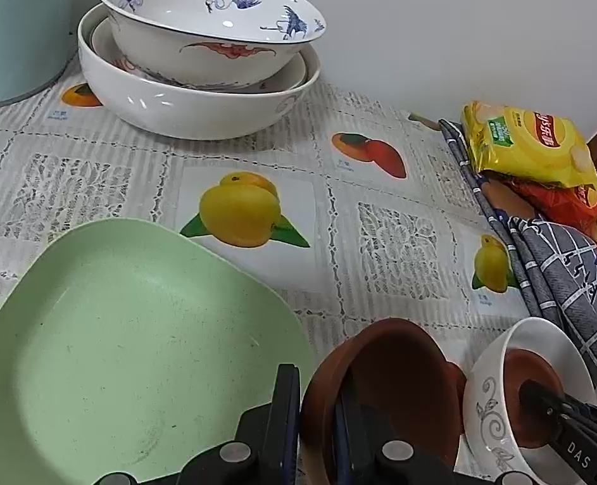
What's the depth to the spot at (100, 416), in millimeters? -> 146mm
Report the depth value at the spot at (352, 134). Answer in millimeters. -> 376mm
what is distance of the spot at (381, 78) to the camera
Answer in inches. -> 17.4in
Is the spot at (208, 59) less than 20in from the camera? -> yes
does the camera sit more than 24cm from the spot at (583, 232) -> yes
